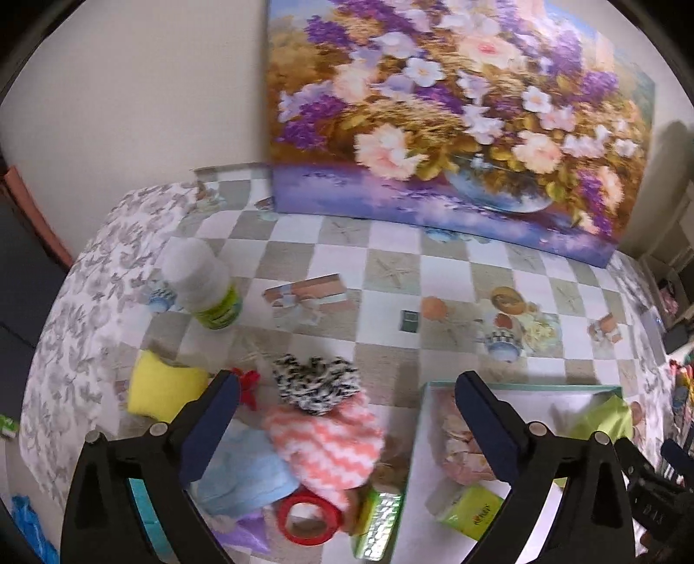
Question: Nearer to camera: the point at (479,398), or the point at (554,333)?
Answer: point at (479,398)

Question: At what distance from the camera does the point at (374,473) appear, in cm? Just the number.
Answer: 20.3

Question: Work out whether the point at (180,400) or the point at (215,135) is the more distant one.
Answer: point at (215,135)

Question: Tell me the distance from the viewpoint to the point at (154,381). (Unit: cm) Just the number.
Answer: 21.3

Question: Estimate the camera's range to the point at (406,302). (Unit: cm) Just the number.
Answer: 29.1

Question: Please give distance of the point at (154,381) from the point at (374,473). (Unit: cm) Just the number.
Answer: 23.6

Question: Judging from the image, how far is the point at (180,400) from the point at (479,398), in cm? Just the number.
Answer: 24.8

